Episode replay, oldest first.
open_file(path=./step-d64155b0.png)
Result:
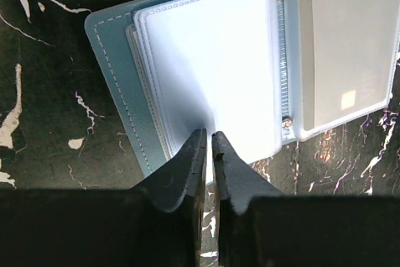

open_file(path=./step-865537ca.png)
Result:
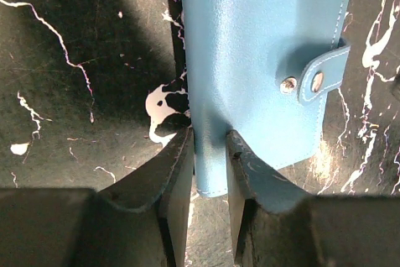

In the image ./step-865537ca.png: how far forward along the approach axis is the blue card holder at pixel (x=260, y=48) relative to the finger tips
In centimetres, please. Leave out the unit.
1.7
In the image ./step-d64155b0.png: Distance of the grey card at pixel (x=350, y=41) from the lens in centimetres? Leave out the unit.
15.6
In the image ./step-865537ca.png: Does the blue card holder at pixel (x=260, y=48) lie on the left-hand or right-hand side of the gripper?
right
